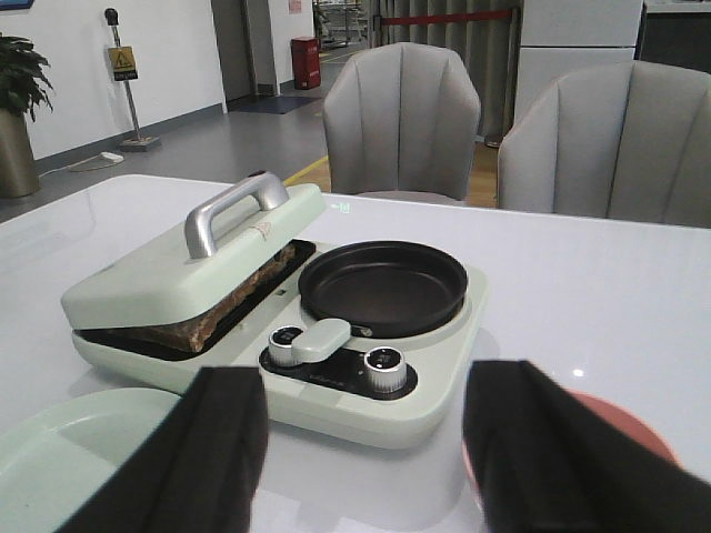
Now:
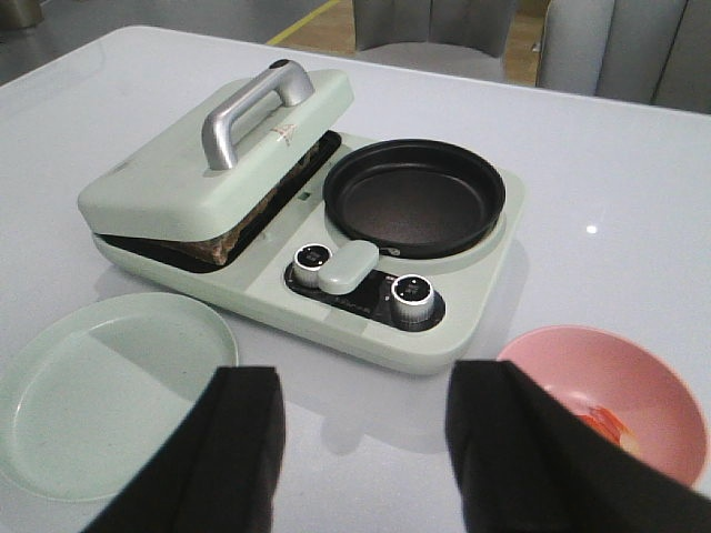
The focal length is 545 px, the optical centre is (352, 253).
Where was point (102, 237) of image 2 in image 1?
[82, 333]
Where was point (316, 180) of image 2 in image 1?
[291, 279]
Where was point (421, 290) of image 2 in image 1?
[392, 359]
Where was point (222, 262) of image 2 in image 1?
[198, 349]
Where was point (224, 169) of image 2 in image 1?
[204, 257]
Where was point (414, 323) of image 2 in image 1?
[388, 393]
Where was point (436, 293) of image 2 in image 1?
[407, 365]
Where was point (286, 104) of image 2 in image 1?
[263, 209]
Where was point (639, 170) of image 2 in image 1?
[593, 269]
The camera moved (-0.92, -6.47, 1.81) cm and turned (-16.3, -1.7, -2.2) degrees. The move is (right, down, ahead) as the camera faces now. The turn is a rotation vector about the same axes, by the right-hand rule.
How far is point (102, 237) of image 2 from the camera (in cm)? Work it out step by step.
Same point in image 1: (82, 333)
Lens distortion: small
Corrected for the turn = (82, 333) rotated by (16.3, 1.7, 2.2) degrees = (102, 167)
Shift in y = 167 − 237 = -70 px
Pixels from centre = 167 − 253 = -86 px
Depth = (focal length × move down − pixels from centre × move ahead) ÷ shift = (545 × (-6.47) − (-86) × 1.81) ÷ (-70) = (-3526.15 − (-155.66)) ÷ (-70) = -3370.49 ÷ (-70) = 48.1 cm
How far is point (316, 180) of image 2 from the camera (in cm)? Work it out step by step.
Same point in image 1: (291, 279)
Lens distortion: small
Corrected for the turn = (291, 279) rotated by (16.3, 1.7, 2.2) degrees = (308, 119)
Shift in y = 119 − 180 = -61 px
Pixels from centre = 119 − 253 = -134 px
Depth = (focal length × move down − pixels from centre × move ahead) ÷ shift = (545 × (-6.47) − (-134) × 1.81) ÷ (-61) = (-3526.15 − (-242.54)) ÷ (-61) = -3283.61 ÷ (-61) = 53.8 cm
